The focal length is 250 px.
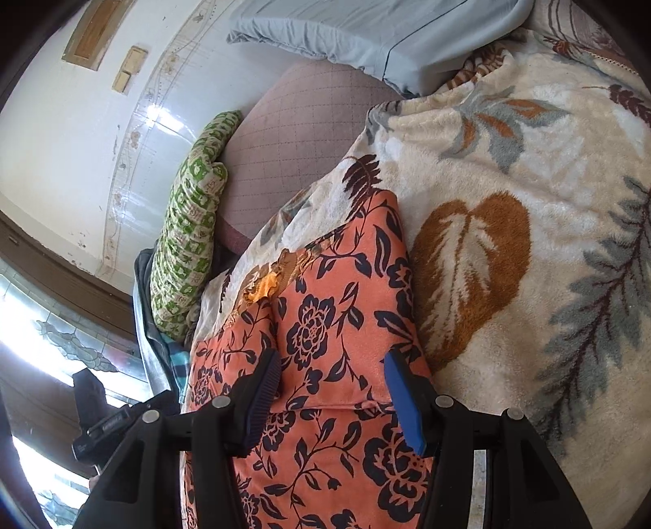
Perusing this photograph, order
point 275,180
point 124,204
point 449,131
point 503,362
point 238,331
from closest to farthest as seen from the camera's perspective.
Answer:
point 503,362 < point 449,131 < point 238,331 < point 275,180 < point 124,204

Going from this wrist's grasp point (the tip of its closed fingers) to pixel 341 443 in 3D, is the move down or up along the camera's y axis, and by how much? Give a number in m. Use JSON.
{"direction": "down", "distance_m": 0.082}

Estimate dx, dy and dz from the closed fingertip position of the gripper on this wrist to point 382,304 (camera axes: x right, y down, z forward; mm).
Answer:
(36, -24, 46)

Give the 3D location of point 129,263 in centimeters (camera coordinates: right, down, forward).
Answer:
(-104.6, -12.6, 98.9)

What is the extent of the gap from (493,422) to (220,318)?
52.5 cm

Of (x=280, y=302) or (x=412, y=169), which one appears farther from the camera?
(x=280, y=302)

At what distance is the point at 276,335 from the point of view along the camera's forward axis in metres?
0.281

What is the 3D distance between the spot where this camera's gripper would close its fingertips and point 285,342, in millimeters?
145

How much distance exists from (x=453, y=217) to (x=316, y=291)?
15.2cm

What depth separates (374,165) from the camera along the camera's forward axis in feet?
0.997

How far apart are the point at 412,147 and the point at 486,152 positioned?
8.9cm

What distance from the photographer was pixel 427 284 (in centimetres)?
18.3

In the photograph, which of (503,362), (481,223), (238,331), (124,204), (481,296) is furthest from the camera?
(124,204)

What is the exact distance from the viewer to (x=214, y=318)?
538 mm

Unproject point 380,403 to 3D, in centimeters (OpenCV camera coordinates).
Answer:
(3.1, 7.2, 14.2)

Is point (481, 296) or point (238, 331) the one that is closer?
point (481, 296)

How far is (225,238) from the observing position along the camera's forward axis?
554 mm

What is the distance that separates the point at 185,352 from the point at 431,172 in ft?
2.205

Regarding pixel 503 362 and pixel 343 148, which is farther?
pixel 343 148

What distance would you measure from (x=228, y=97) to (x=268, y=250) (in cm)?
52.3

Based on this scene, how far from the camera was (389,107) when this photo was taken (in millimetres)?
256

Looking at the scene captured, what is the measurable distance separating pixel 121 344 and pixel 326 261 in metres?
1.266

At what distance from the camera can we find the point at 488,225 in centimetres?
15.6

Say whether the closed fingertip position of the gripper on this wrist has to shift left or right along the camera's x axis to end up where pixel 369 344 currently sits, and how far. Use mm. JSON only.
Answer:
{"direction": "right", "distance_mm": 25}

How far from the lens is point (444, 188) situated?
19.9cm

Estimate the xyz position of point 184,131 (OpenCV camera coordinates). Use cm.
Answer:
(-46.7, -49.9, 58.4)

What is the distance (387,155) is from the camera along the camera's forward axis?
0.928 ft
